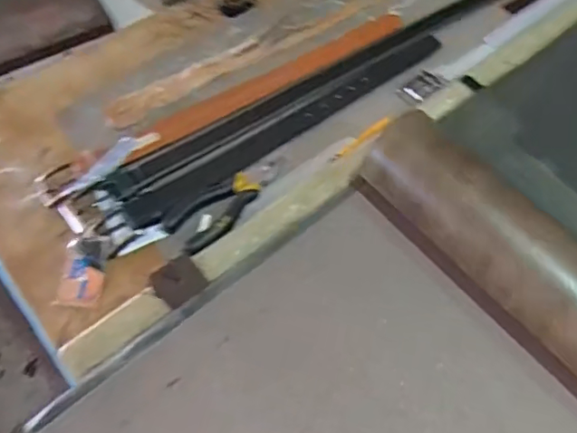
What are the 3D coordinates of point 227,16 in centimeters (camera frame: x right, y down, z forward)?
(-8.4, -28.0, 77.2)

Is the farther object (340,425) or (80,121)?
(80,121)

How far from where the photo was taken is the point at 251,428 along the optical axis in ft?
1.604

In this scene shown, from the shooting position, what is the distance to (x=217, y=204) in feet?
2.055

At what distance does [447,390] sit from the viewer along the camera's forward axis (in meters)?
0.498

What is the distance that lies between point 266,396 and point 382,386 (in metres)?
0.110

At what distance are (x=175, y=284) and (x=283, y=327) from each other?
130 mm

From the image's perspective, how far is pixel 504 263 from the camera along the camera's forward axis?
48.2 centimetres

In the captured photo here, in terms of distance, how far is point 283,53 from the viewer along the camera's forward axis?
2.442 feet

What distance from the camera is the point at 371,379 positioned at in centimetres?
51.5

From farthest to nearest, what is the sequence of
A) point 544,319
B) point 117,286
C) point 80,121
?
point 80,121 → point 117,286 → point 544,319

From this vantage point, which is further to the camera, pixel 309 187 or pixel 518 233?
pixel 309 187

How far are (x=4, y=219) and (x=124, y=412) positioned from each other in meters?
0.271

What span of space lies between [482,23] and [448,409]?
1.794 ft

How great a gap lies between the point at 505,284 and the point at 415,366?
11.8 cm

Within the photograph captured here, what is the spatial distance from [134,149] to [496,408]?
1.544 ft

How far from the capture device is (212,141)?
66.6cm

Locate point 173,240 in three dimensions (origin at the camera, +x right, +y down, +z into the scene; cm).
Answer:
(-12.6, 2.7, 61.3)

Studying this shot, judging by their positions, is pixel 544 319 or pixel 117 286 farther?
pixel 117 286

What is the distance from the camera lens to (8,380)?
1.367 m

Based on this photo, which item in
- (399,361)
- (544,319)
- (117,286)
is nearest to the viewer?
(544,319)

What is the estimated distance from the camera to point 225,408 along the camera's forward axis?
0.496 metres

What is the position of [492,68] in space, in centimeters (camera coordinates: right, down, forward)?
(26.9, -19.6, 69.6)
